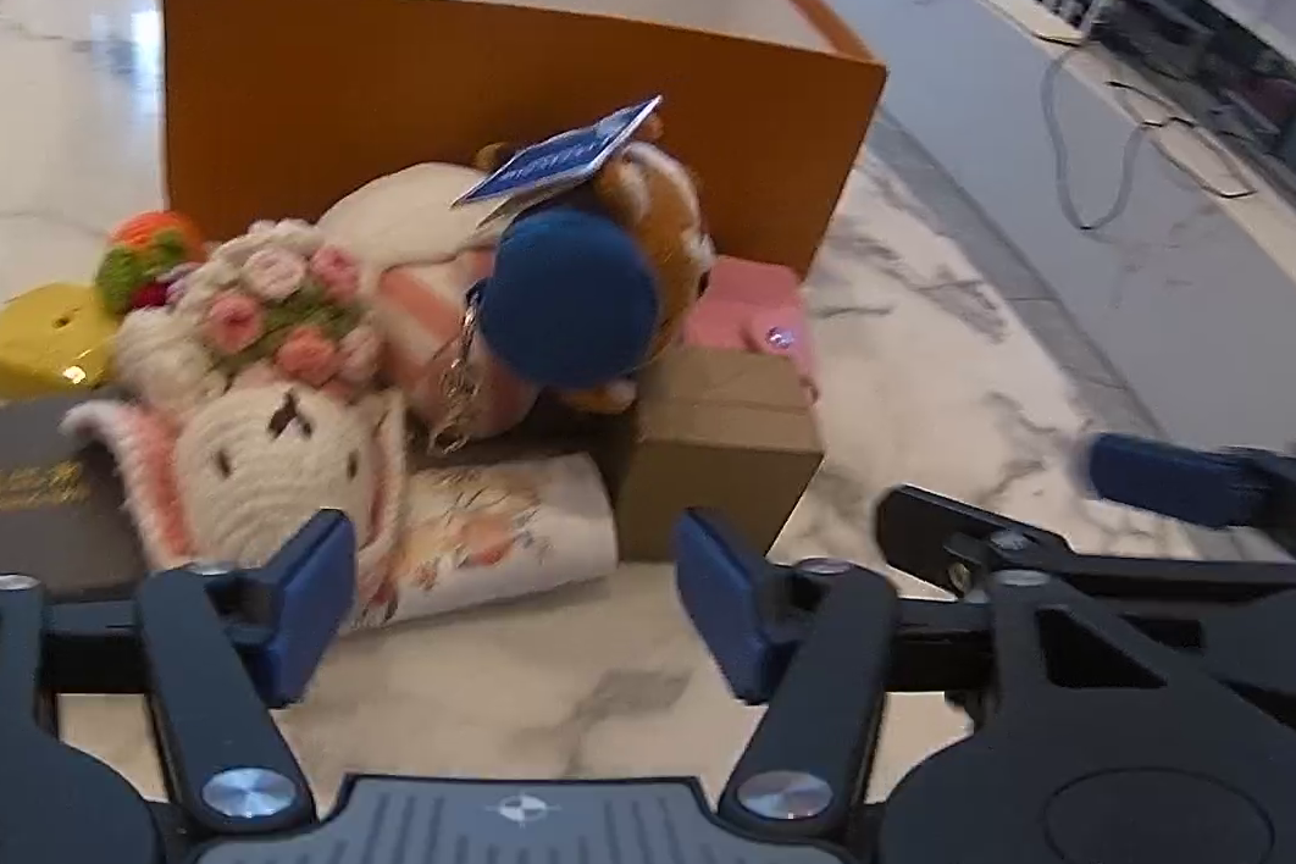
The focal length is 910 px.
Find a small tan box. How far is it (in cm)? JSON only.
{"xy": [721, 435], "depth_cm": 25.4}
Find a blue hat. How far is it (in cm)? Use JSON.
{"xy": [572, 292], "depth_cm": 22.1}
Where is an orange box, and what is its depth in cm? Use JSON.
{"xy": [355, 22], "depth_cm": 32.0}
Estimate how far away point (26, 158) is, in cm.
40.6
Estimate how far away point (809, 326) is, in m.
0.400
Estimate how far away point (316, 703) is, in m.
0.232
